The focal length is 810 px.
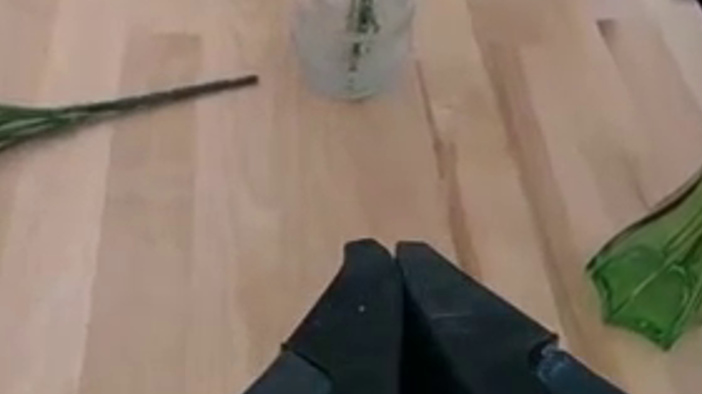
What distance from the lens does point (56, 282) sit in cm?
39.4

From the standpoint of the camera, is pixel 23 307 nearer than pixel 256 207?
Yes

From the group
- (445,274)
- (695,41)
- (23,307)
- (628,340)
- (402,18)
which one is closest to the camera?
(445,274)

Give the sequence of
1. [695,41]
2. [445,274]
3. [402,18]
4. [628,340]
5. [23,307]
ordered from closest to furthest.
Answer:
[445,274], [23,307], [628,340], [402,18], [695,41]

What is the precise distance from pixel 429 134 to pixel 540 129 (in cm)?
7.2

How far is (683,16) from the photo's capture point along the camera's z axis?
0.609 metres

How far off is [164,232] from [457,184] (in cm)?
16.8

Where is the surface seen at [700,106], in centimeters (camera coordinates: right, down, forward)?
(23.2, -6.0, 54.6)

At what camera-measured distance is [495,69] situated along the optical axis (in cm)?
54.1

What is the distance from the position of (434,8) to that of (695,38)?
19.3 cm

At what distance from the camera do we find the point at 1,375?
36.1 cm

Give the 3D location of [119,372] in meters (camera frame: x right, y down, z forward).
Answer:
(-0.106, 0.080, 0.370)

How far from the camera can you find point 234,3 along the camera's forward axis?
0.547 meters

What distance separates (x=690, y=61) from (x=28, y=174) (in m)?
0.446

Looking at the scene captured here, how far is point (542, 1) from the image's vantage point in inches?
23.51

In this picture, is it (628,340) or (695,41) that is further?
(695,41)

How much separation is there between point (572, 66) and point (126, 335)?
345 millimetres

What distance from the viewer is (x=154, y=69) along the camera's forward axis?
1.630 ft

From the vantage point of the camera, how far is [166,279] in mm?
404

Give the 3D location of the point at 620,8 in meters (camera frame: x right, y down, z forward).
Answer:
(0.200, -0.140, 0.606)

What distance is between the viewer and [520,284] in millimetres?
433

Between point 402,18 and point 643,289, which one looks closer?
point 643,289

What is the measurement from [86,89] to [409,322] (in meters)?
0.433
